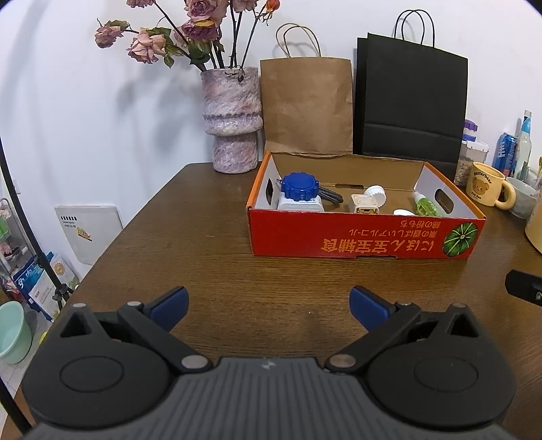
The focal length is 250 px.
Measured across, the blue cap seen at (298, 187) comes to 53 millimeters.
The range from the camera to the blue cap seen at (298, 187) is 348 millimeters.
